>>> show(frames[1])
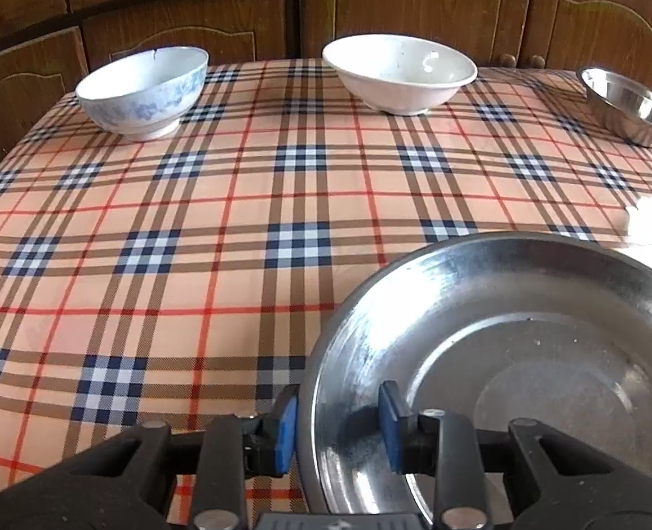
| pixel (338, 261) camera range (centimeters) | 25.7 |
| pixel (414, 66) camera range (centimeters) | 43.0 |
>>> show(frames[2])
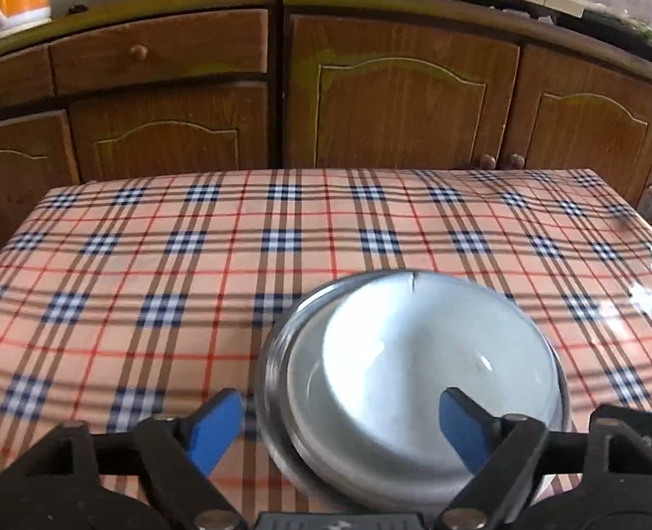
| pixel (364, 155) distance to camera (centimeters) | 69.5 |
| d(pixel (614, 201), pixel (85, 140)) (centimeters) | 91.9 |
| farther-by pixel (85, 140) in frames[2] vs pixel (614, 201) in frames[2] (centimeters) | 9.0 |
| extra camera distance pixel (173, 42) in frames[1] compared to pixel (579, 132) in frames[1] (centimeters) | 22.6 |
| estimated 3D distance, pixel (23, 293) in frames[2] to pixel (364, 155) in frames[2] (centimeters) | 55.0 |
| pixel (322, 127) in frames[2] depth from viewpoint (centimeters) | 66.5 |
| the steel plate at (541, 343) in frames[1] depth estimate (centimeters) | 18.6 |
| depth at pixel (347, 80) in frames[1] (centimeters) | 36.3 |
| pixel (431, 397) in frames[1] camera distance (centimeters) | 17.2 |
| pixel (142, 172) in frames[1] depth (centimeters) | 33.2 |
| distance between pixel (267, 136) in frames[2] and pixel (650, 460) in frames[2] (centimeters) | 69.3 |
